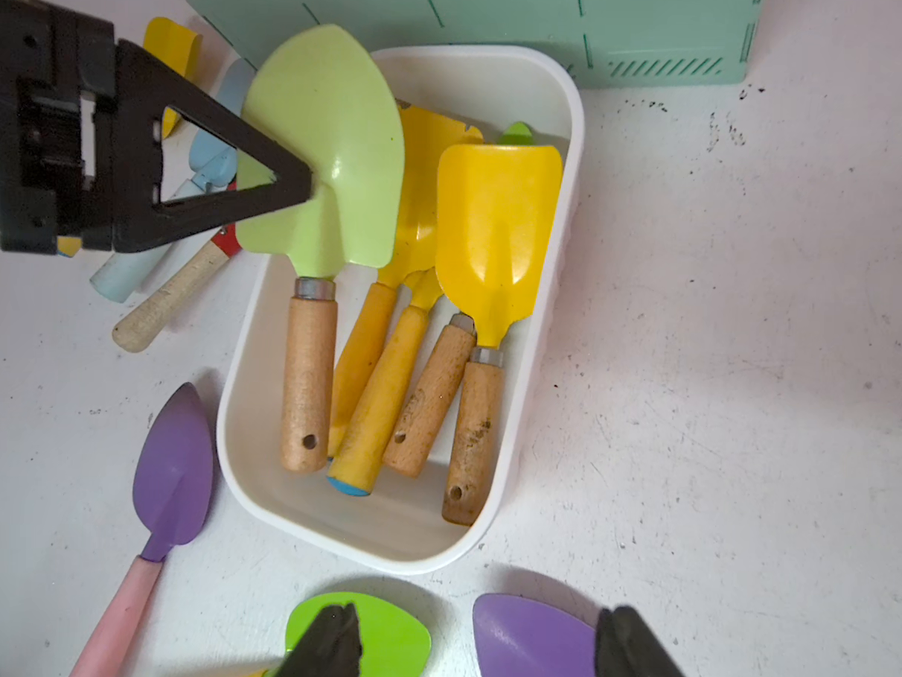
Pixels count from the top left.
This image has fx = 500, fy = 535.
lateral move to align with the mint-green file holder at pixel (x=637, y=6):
0.07 m to the right
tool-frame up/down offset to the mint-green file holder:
0.12 m up
